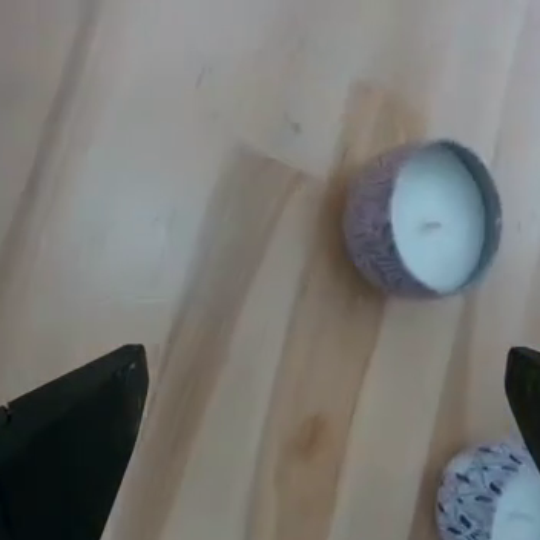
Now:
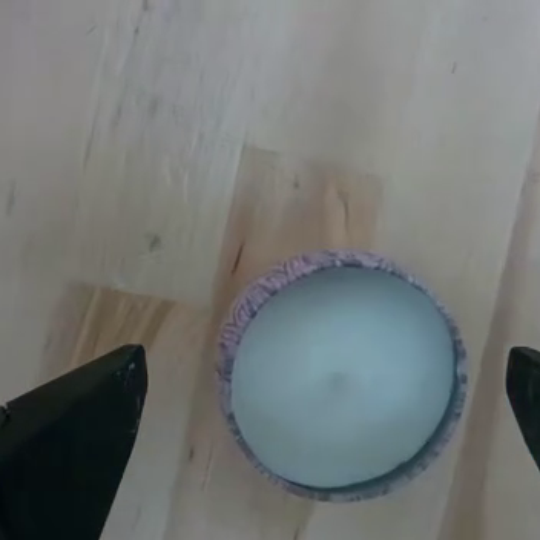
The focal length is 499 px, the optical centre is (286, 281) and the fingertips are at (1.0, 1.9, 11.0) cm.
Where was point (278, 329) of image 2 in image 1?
[407, 186]
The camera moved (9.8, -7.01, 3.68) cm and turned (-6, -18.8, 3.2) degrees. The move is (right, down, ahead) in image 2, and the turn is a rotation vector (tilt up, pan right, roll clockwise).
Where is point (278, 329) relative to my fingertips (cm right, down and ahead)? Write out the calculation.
In image 1: (407, 186)
Lens distortion: small
Corrected for the turn = (407, 186) rotated by (6, 18.8, -3.2) degrees = (601, 98)
Parallax in x = 601 − 278 = 323 px
Pixels from centre = 601 − 286 = 315 px
Depth = (focal length × move right − pixels from centre × move ahead) / parallax = (499 × 9.8 − 315 × 3.68) / 323 = (4890.2 − 1159.2) / 323 = 3731 / 323 = 11.6 cm
Right of the camera = (x − centre x) × depth / focal length = (278 − 286) × 11.6 / 499 = -0.2 cm
Down from the camera = (y − centre y) × depth / focal length = (329 − 281) × 11.6 / 499 = 1.1 cm
From the fingertips = (right, down, depth) − fingertips = (-0.2, 1.1, 11.6) − (1.0, 1.9, 11.0) = (-1.2, -0.8, 0.6) cm
Would the fingertips close on that exact spot? maybe
